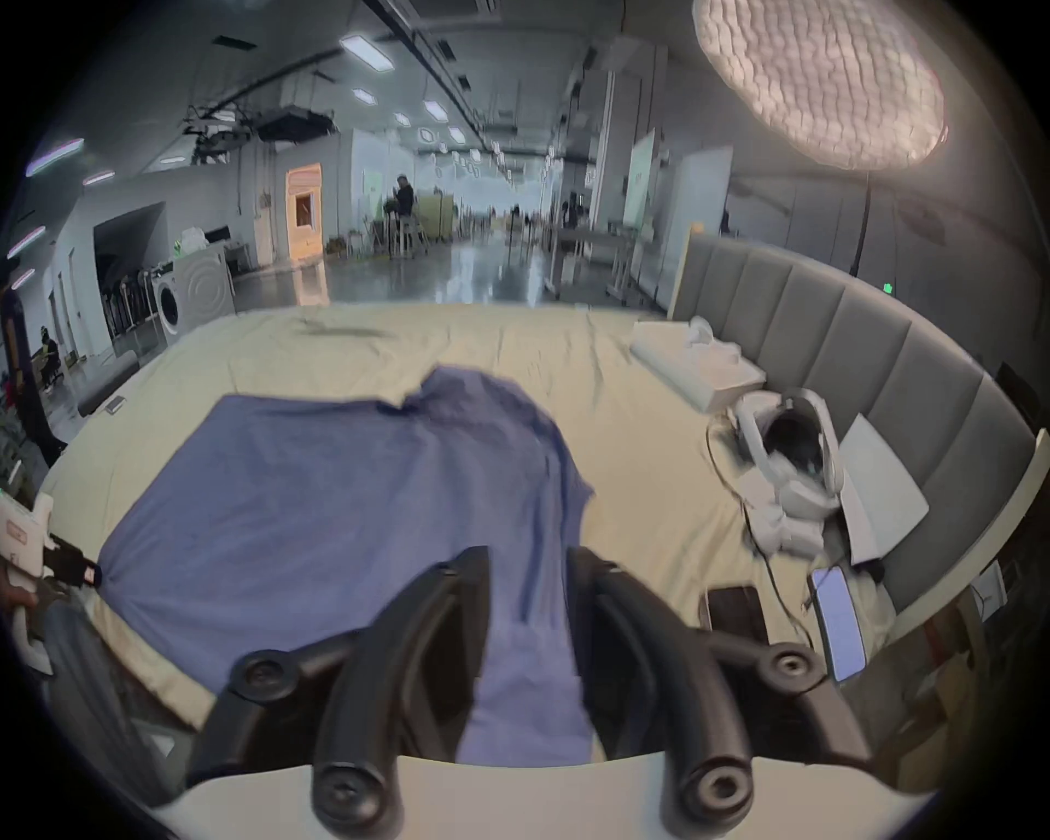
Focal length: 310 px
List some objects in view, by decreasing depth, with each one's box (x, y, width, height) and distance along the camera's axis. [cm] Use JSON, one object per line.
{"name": "whiteboard", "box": [362, 170, 22, 49], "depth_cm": 519.3}
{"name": "whiteboard", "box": [623, 130, 32, 99], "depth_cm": 284.5}
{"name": "whiteboard", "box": [643, 147, 89, 161], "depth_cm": 198.0}
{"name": "white VR controller", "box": [685, 317, 56, 48], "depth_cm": 58.2}
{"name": "white tissue box", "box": [631, 322, 135, 91], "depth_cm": 52.3}
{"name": "black smartphone", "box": [698, 584, 70, 60], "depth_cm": 23.6}

